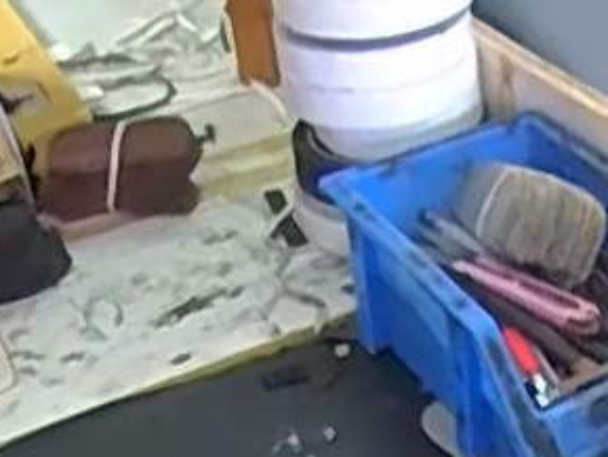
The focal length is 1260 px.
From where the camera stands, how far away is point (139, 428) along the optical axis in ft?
1.904

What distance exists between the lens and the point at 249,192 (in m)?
0.753

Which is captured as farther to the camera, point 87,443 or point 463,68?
point 463,68

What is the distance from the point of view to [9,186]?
0.753 meters

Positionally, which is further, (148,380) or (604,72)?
(604,72)

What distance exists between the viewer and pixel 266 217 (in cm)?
72.6

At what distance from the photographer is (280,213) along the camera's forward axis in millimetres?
722

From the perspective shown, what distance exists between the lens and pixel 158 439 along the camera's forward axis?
573mm

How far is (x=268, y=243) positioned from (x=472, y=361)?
22.8 centimetres

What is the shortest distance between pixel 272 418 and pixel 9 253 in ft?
0.619

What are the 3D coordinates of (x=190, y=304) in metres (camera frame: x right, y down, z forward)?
(-0.057, 0.039, 0.659)

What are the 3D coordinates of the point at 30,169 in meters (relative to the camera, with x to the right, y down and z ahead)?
(-0.164, -0.036, 0.786)

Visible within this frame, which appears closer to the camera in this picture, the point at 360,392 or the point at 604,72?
the point at 360,392

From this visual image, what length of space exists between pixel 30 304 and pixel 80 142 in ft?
0.363

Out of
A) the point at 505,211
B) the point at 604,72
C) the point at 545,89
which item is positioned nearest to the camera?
the point at 505,211

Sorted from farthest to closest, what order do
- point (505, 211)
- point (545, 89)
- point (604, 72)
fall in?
point (604, 72), point (545, 89), point (505, 211)

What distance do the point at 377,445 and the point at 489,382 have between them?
85 mm

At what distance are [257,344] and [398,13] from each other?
0.175 m

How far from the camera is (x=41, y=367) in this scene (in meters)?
0.622

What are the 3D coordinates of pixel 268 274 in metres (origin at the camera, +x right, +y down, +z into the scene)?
(-0.018, 0.024, 0.672)

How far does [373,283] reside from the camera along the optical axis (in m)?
0.605

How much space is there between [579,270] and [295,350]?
0.491ft

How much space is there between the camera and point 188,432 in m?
0.574
